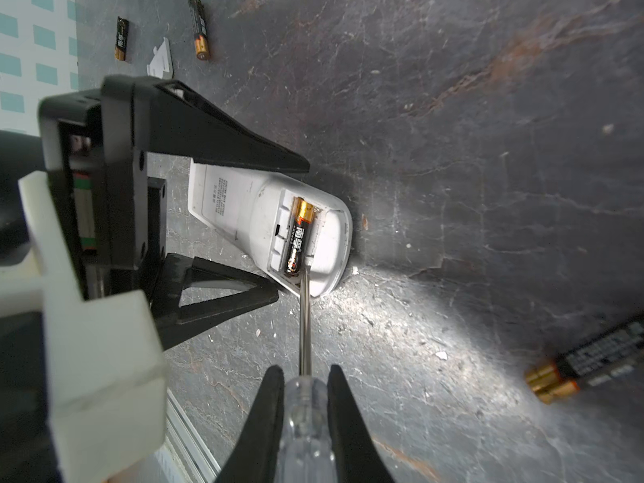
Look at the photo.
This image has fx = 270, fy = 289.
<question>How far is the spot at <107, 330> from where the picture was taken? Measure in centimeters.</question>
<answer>6.0 centimeters</answer>
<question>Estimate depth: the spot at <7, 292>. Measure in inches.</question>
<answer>2.2 inches</answer>
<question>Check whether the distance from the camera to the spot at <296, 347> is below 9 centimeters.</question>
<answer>no</answer>
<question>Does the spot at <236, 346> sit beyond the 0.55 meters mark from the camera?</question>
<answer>no</answer>
